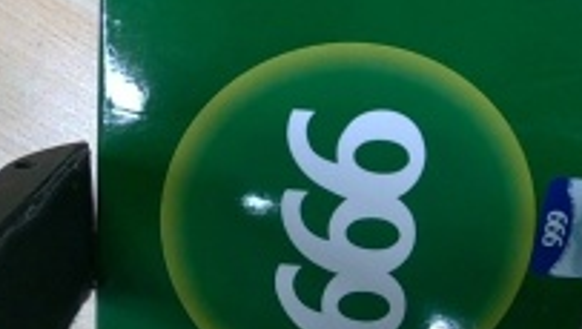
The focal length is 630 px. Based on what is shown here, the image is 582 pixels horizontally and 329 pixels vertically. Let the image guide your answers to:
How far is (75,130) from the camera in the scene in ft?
0.55

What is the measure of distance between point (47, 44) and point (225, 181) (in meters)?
0.10

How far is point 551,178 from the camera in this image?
0.08 metres

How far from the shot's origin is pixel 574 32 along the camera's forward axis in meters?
0.08

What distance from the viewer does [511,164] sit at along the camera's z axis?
8.2cm

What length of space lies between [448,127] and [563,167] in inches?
0.64

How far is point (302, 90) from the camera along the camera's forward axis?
82 mm

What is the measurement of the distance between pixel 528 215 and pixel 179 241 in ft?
0.16

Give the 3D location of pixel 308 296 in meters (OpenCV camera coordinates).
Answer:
(0.002, 0.018, 0.089)

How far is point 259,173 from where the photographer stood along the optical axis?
0.09m

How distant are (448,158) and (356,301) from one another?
24mm

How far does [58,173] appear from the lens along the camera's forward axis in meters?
0.08

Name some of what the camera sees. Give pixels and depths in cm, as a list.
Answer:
- glossy green cardboard box [359,207]: 8.5 cm

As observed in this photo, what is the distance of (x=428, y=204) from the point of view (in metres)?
0.08

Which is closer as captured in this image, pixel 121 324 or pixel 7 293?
pixel 7 293

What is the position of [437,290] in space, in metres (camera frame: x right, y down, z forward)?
(0.020, 0.017, 0.087)
